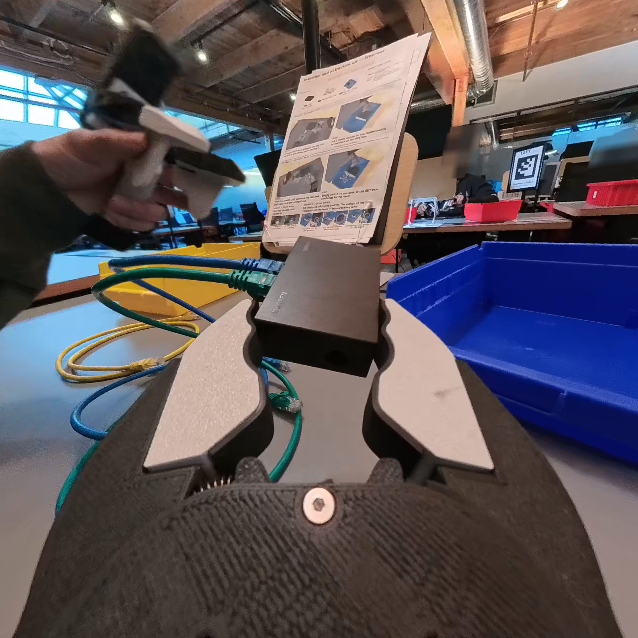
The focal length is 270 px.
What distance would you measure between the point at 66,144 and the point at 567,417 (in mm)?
431

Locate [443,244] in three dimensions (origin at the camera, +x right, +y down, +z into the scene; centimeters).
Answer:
(76.2, -45.8, 163.4)

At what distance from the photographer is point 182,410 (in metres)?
0.072

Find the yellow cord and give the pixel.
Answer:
[114,348]

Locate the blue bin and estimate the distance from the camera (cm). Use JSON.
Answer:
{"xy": [538, 331], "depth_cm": 35.1}

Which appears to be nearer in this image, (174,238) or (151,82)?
(151,82)

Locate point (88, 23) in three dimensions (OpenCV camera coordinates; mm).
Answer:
(-3153, -4034, 3657)

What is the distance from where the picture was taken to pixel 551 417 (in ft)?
0.607

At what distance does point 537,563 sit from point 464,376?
0.045 m

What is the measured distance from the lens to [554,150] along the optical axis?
4019 mm

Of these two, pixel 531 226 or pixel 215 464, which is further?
pixel 531 226

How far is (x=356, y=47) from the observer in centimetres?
455.1

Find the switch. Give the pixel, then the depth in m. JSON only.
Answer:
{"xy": [321, 303], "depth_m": 0.123}

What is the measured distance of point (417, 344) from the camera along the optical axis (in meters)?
0.096

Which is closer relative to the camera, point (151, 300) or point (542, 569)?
point (542, 569)

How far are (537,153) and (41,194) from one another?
8.897ft

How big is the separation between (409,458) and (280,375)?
0.223 m

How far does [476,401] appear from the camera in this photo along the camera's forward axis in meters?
0.075

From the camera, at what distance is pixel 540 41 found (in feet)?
14.536

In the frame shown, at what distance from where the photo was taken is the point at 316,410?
9.76 inches
